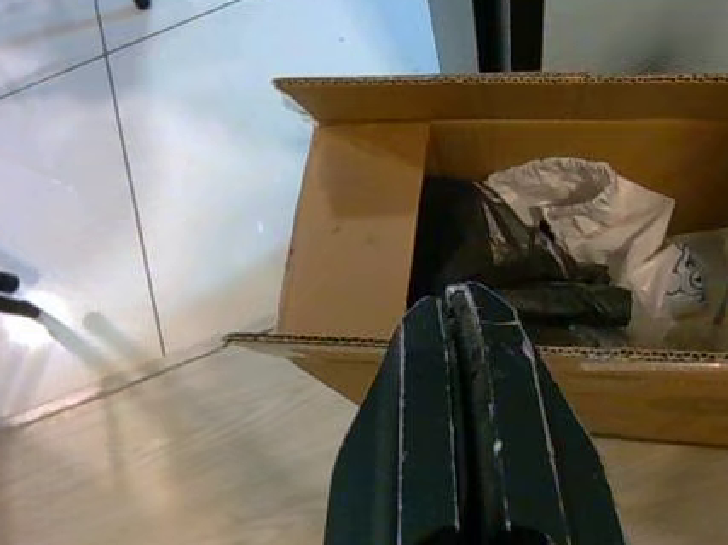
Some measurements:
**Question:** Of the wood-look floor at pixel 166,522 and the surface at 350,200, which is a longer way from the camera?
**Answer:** The wood-look floor at pixel 166,522.

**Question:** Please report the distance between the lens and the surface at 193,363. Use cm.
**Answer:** 83 centimeters.

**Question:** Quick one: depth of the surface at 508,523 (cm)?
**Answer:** 6 centimeters.

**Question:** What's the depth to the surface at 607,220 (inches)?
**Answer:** 21 inches.

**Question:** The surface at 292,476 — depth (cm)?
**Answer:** 76 centimeters.

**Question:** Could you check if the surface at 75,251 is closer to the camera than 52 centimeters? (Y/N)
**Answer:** N.

